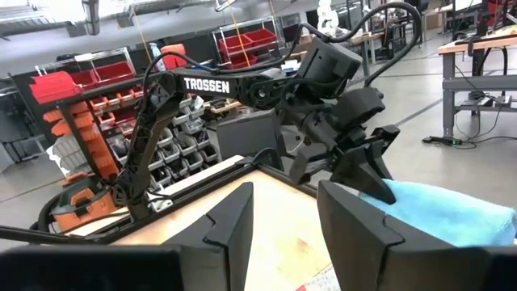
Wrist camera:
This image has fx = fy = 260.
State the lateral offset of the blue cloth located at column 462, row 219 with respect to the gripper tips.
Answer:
0.193 m to the right
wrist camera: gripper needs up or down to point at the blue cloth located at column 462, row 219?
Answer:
down
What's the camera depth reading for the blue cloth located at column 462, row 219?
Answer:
approximately 0.261 m
